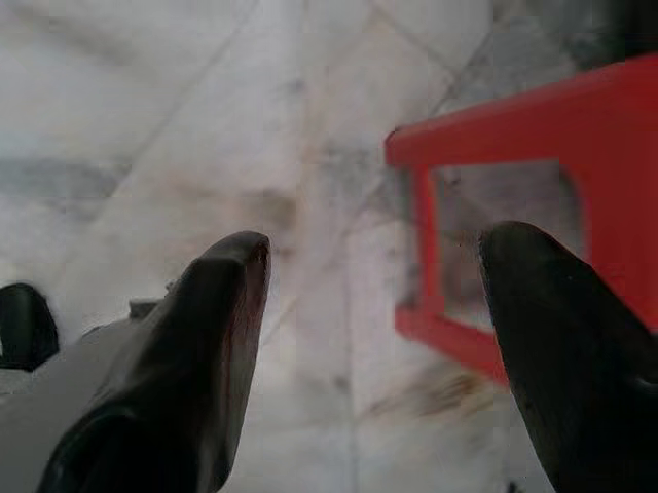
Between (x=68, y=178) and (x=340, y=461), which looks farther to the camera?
(x=340, y=461)

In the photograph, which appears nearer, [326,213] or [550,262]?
[550,262]

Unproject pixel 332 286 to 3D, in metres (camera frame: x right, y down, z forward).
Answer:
(0.004, 0.075, 0.667)

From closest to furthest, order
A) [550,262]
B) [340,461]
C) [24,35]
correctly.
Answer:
[550,262] → [24,35] → [340,461]

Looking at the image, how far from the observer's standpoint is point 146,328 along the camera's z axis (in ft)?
0.204

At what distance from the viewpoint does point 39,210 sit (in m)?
0.595

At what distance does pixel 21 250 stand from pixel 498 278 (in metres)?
0.700

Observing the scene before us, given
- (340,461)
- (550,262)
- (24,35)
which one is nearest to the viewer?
(550,262)

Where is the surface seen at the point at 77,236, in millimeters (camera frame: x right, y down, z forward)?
(-369, -3, 604)

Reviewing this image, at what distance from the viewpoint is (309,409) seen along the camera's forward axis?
0.686 metres

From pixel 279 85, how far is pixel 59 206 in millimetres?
366

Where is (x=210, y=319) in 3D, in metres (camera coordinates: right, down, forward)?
(-0.018, 0.012, 0.063)

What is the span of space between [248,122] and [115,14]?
0.233 metres

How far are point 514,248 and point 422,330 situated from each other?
0.541m

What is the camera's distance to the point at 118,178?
605 mm

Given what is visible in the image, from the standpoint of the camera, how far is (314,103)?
24.92 inches

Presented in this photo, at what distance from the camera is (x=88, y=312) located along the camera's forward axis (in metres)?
0.615

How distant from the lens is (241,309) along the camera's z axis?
73 mm

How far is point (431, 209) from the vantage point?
1.789 ft

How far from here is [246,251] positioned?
0.084 m

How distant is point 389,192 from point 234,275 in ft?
1.980

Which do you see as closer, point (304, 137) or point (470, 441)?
point (304, 137)

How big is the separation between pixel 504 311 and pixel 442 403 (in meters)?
0.727
